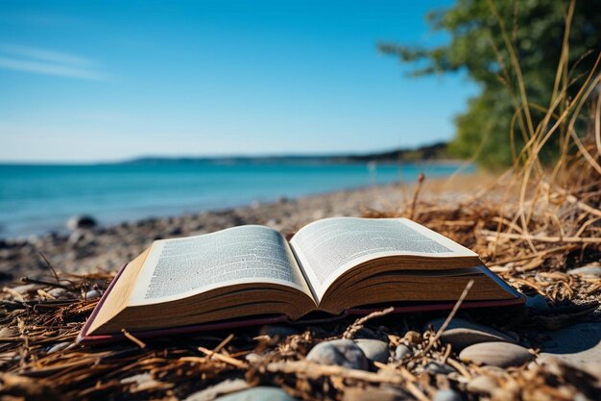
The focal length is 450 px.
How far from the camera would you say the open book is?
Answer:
Approximately 31.4 centimeters.
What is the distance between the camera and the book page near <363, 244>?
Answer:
Approximately 33.4 centimeters.
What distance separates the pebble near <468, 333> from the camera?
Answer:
Approximately 29.4 centimeters.
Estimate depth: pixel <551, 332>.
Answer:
Approximately 32.4 centimeters.
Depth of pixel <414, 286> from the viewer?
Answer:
Approximately 31.5 centimeters.
